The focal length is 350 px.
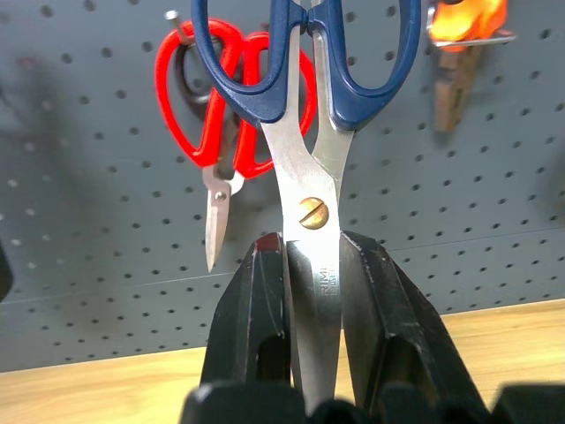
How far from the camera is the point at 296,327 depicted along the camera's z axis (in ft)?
0.328

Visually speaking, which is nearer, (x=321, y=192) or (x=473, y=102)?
(x=321, y=192)

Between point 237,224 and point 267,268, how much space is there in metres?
0.205

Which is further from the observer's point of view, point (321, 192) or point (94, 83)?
point (94, 83)

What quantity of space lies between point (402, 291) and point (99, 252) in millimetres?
273

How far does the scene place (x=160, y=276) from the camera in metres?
0.308

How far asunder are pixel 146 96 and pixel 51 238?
0.479 ft

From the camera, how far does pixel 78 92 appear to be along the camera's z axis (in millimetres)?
205

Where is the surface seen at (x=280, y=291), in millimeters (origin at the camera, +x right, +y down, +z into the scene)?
(-1, 16, 71)

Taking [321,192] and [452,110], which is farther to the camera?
[452,110]

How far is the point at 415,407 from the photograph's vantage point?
5.1cm

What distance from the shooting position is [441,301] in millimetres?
354

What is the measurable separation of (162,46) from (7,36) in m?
0.085

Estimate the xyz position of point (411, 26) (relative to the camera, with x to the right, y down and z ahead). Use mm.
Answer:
(40, -59, 108)

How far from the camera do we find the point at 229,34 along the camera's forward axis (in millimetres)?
176

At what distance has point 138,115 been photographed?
21.6 centimetres

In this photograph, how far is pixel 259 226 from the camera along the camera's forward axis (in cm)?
28.4

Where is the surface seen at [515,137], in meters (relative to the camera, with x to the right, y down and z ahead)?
(0.173, -0.057, 0.256)

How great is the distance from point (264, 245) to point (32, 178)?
22.1cm

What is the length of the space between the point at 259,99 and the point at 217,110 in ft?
0.316

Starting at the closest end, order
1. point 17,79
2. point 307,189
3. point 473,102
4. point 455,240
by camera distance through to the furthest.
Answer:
point 307,189 < point 17,79 < point 473,102 < point 455,240

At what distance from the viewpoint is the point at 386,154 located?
25.6cm

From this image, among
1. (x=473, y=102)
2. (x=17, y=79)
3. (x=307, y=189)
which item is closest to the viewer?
(x=307, y=189)
